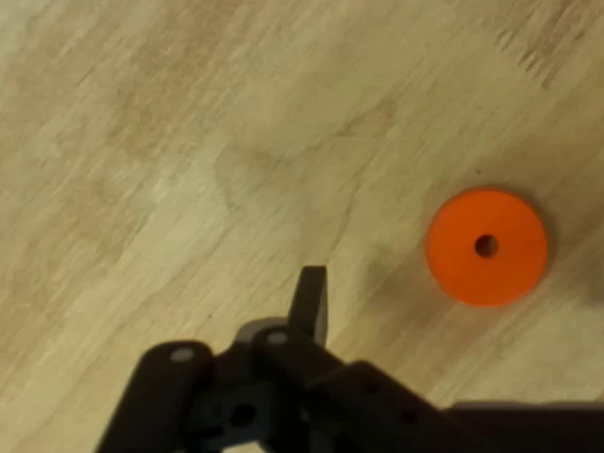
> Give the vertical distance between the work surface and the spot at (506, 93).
It's 0 millimeters up.
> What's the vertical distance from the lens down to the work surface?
The camera is at 174 millimeters.
